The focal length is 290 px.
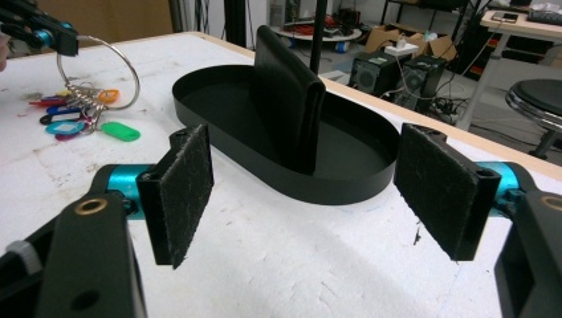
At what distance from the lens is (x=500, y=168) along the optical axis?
0.281ft

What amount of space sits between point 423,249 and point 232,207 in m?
0.152

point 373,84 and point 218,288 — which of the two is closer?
point 218,288

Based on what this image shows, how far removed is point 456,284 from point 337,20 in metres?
3.184

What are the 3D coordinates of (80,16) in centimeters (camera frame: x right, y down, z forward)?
(-111.0, -78.7, 158.2)

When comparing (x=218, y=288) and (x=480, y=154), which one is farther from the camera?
(x=480, y=154)

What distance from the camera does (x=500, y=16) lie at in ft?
3.573

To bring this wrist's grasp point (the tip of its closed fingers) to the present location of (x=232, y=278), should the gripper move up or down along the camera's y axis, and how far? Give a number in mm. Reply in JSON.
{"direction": "down", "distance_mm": 73}

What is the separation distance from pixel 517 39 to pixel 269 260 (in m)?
2.648

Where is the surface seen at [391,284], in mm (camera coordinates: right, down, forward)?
(74, 84, 192)

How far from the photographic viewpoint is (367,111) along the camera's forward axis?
0.335 metres

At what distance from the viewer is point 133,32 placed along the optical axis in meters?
1.739

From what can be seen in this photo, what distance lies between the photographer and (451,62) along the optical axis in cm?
233.1

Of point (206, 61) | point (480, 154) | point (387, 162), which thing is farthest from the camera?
point (206, 61)

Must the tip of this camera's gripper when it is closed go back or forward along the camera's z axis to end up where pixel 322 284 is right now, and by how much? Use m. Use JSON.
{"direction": "forward", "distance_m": 0.077}

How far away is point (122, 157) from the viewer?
0.288m

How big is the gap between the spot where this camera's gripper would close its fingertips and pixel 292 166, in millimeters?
160

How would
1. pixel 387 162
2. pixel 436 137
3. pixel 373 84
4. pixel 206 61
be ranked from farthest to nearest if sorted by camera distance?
1. pixel 373 84
2. pixel 206 61
3. pixel 387 162
4. pixel 436 137

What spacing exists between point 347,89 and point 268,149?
9.84 inches

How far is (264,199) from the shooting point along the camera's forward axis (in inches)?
9.85

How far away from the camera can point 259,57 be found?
357 millimetres

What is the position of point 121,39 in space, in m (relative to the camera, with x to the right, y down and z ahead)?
(-0.963, -0.722, 1.727)

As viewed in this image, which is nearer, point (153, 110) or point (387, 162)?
point (387, 162)

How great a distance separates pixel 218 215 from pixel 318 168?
110 mm

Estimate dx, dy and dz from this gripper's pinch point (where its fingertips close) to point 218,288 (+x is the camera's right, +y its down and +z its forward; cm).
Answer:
(-4.9, 7.7, 7.2)

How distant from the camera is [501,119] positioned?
178.5cm

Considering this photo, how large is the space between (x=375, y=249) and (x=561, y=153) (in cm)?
190.0
